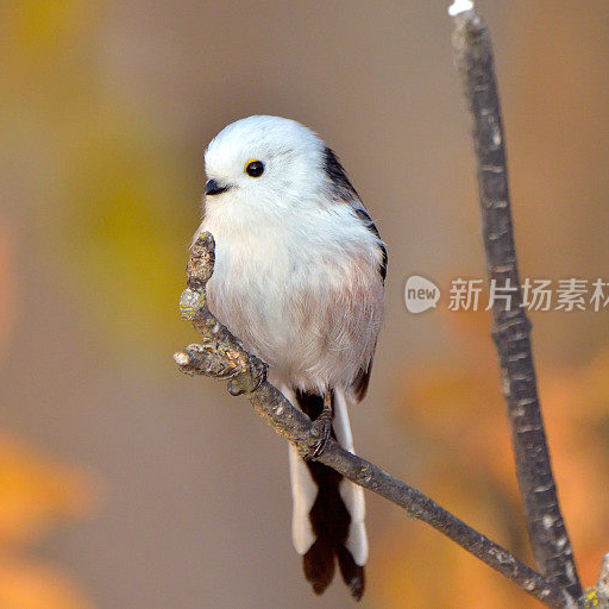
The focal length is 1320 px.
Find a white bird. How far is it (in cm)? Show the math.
Position in the image: (300, 306)
Edge pixels: (268, 117), (353, 595)
Apparent size = sqrt((353 - 268)^2 + (595 - 117)^2) = 485 px
True size ≈ 13.3 cm
Distance = focal length * true size / apparent size = 1320 * 13.3 / 485 = 36.2 cm
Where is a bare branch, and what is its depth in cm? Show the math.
Position in the image: (513, 314)
Edge pixels: (465, 0), (560, 585)
Apparent size = sqrt((560 - 465)^2 + (585 - 0)^2) = 593 px
True size ≈ 14.3 cm
Distance = focal length * true size / apparent size = 1320 * 14.3 / 593 = 31.8 cm
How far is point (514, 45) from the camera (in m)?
0.46
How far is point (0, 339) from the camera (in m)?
0.46
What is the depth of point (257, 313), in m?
0.36
